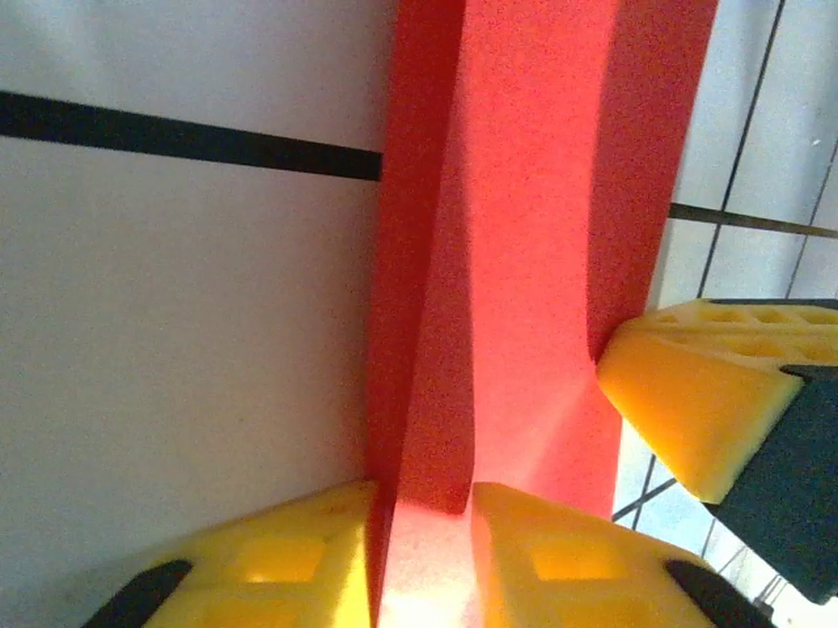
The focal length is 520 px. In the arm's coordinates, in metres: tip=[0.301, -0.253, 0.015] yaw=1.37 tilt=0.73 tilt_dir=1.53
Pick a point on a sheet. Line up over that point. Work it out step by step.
Sheet: pixel (524, 223)
Where the gripper would land: (414, 498)
Offset right in the image ≈ 0.026 m
Offset up in the image ≈ 0.047 m
Image right, in the arm's axes = (cos(yaw), sin(yaw)) = (cos(1.37), sin(1.37)) = (0.199, 0.980)
Image up, in the arm's axes = (-sin(yaw), cos(yaw)) = (-0.980, 0.199)
Move = offset right × image right + offset up × image up = 0.026 × (0.199, 0.980) + 0.047 × (-0.980, 0.199) = (-0.041, 0.035) m
Target = tip + move = (0.301, -0.253) + (-0.041, 0.035) = (0.260, -0.218) m
Length of the move = √((-0.041)² + 0.035²) = 0.054 m
Lined up before moving (within 0.02 m)? 0.054 ≥ 0.02, so no
